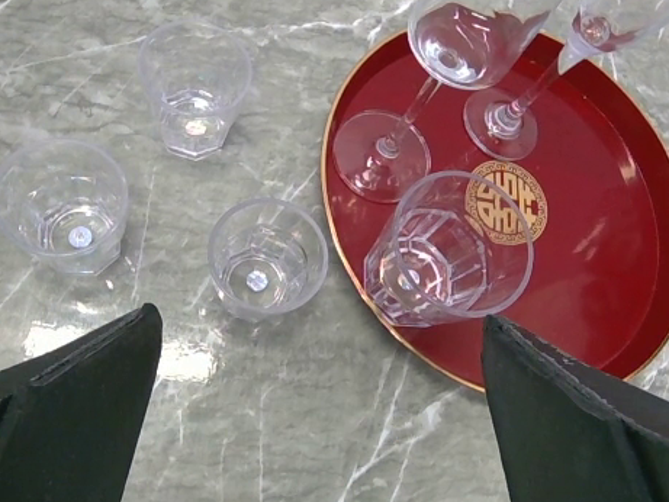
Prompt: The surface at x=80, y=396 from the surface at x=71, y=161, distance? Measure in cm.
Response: About 29.3 cm.

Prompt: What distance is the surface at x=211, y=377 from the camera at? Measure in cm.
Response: About 34.3 cm.

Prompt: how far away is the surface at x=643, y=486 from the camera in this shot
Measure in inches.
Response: It's roughly 2.7 in from the lens.

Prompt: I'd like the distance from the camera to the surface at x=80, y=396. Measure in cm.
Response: Approximately 10.6 cm.

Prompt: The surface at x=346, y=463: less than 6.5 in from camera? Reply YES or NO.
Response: NO

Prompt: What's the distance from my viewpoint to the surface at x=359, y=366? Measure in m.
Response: Around 0.368 m.

